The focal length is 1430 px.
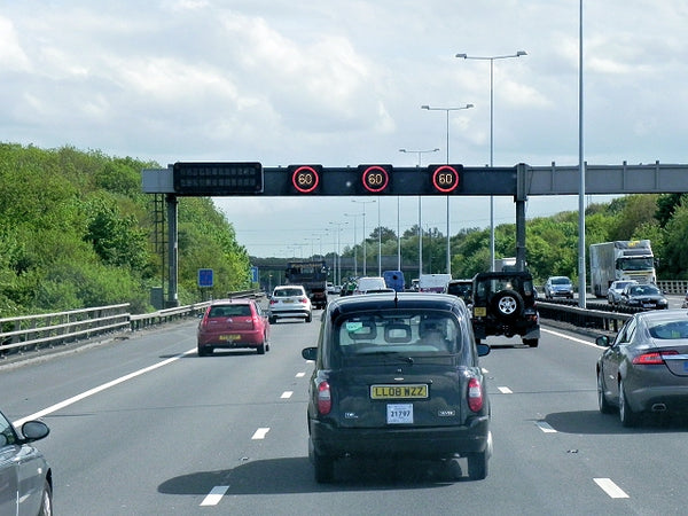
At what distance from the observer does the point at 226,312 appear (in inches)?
1439

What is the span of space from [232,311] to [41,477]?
2745 cm

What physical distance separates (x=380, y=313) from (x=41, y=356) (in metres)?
24.7

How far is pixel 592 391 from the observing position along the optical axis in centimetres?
2277

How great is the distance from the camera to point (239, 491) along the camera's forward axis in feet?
41.0

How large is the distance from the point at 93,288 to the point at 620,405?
6453 cm

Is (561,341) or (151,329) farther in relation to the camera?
(151,329)

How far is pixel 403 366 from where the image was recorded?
41.4ft

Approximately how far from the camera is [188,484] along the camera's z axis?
1298 centimetres

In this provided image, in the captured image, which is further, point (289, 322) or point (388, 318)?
point (289, 322)

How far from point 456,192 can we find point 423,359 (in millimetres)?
49227

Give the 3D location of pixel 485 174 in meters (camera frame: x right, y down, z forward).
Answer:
(6.18, -3.63, 62.19)

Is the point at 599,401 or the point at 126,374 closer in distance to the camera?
the point at 599,401

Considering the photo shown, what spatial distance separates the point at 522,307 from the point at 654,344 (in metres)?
21.0

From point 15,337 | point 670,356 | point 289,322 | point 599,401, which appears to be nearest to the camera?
point 670,356

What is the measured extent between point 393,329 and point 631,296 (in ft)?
179

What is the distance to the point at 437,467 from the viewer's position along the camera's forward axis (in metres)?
13.9

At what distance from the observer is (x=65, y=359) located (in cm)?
3662

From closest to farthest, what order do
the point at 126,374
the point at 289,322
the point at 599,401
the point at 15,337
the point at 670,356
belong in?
1. the point at 670,356
2. the point at 599,401
3. the point at 126,374
4. the point at 15,337
5. the point at 289,322

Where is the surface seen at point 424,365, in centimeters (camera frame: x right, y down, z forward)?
(72, 95, 1265)

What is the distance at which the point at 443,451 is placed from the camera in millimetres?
12461

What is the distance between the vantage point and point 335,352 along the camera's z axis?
1278 cm

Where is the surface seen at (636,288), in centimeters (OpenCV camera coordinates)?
(1379, 143, 6712)
